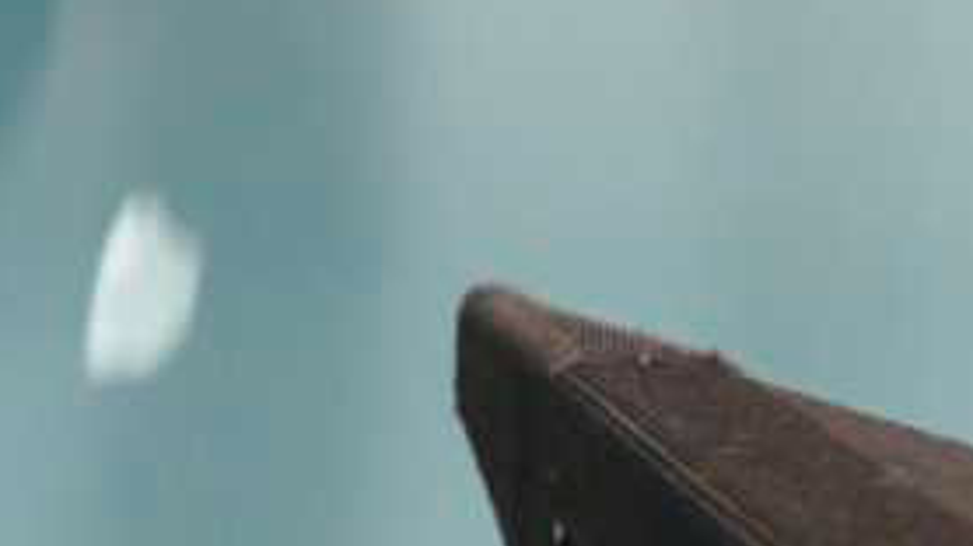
Measured along its longest side, the scrap is about 0.02 m.
